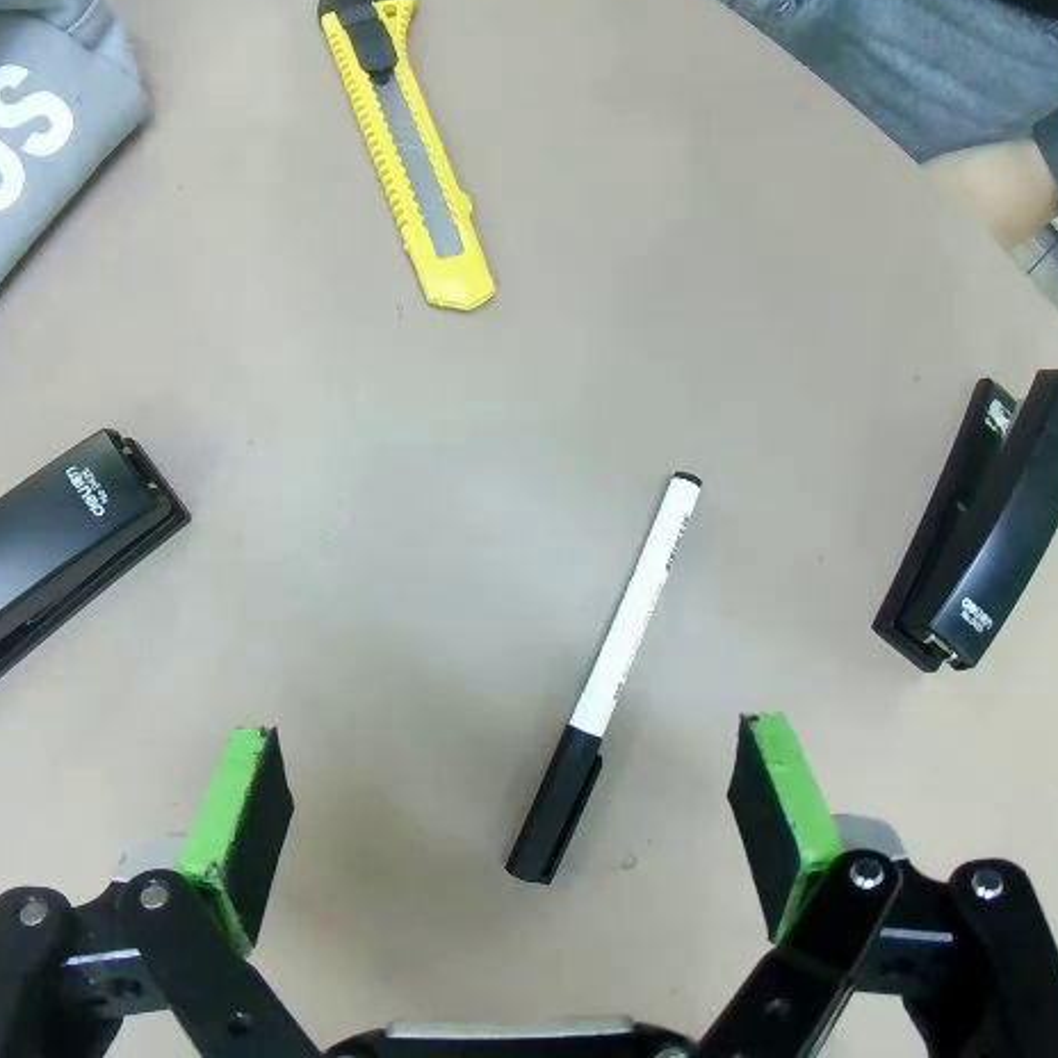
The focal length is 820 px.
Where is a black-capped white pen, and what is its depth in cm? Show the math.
Pixel: (614, 671)
Opposite edges: (525, 881), (697, 476)
Apparent size = sqrt((697 - 525)^2 + (881 - 476)^2) = 440 px
Actual size ≈ 14.1 cm
Depth = focal length * actual size / apparent size = 820 * 14.1 / 440 = 26.3 cm
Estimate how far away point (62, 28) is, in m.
0.210
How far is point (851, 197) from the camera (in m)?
0.289
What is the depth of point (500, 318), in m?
0.265
